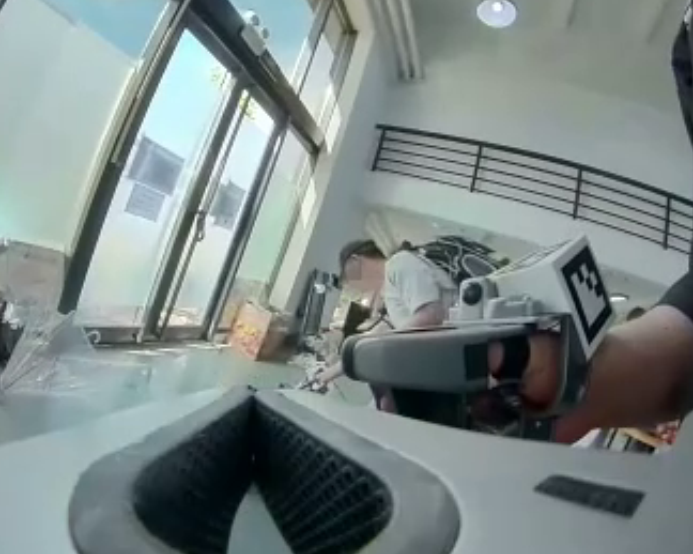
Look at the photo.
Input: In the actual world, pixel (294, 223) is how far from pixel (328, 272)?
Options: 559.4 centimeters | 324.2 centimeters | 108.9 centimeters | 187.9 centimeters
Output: 108.9 centimeters
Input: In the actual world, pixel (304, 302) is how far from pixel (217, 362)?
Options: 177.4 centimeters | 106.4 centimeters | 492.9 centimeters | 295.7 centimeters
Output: 177.4 centimeters
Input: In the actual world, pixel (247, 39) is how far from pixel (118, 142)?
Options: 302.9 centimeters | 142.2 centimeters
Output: 142.2 centimeters
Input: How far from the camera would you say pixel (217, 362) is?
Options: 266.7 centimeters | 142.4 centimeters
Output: 266.7 centimeters
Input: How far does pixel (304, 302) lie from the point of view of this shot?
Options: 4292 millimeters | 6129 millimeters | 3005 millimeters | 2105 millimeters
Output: 4292 millimeters
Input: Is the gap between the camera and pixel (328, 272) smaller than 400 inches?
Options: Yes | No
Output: Yes
